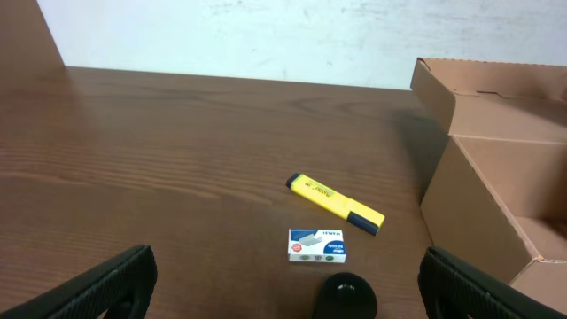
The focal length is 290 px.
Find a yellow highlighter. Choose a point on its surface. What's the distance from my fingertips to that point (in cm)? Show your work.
Where the fingertips would meet: at (283, 261), depth ≈ 9.5 cm
Yellow highlighter: at (351, 211), depth ≈ 30.6 cm
Ahead = object depth - fingertip depth = 30.6 - 9.5 = 21.1 cm
Right of the fingertips ≈ 7.0 cm
Down from the fingertips ≈ 2.1 cm
Straight-line distance = √(ahead² + right² + down²) = √(21.1² + 7.0² + 2.1²) = 22.3 cm
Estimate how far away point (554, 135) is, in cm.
28.2
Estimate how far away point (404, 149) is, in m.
0.425
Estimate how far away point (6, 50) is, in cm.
52.3
